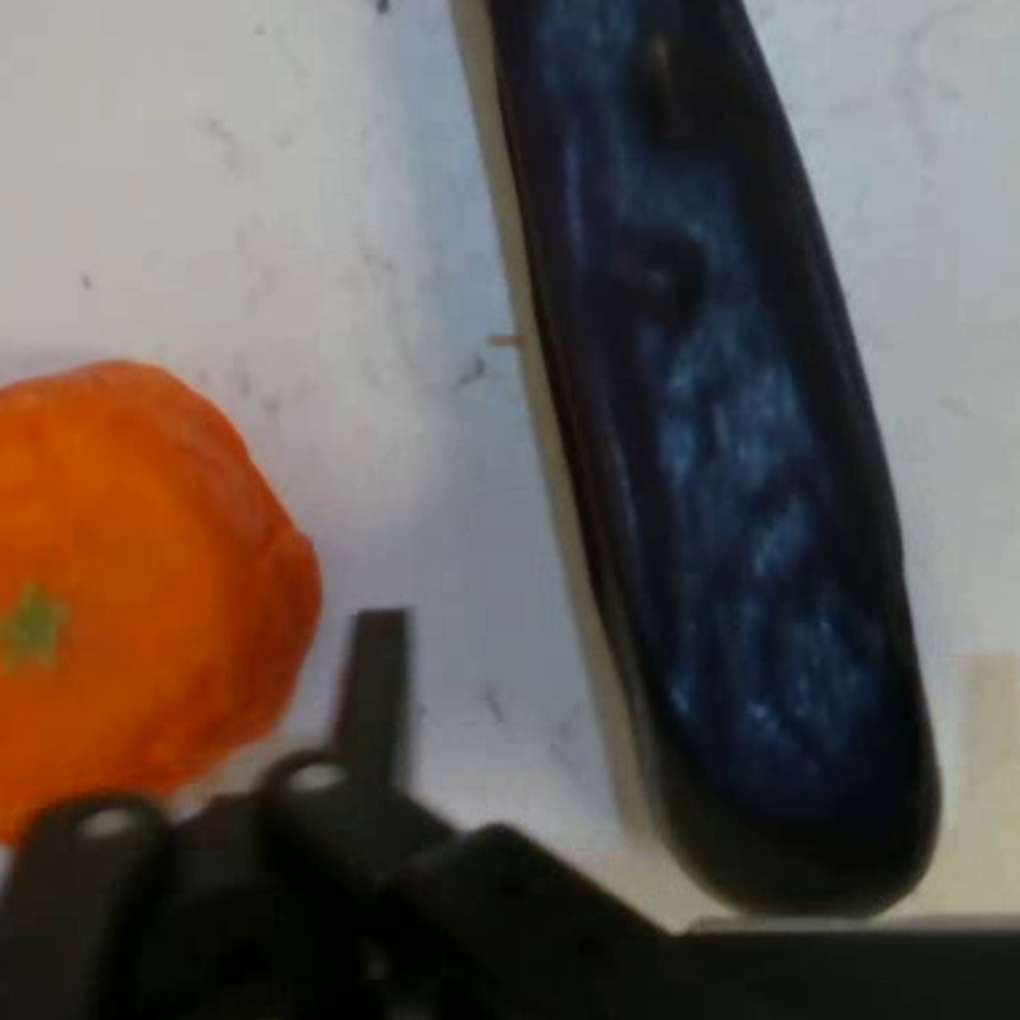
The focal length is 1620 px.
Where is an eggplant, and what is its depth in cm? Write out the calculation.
Location: (701, 363)
Edges: (543, 344), (835, 283)
Apparent size = sqrt((835 - 543)^2 + (344 - 283)^2) = 298 px
True size ≈ 3.8 cm
Distance = focal length * true size / apparent size = 1620 * 3.8 / 298 = 20.7 cm
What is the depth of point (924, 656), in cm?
23.4
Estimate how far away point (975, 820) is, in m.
0.231
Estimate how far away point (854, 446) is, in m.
0.201
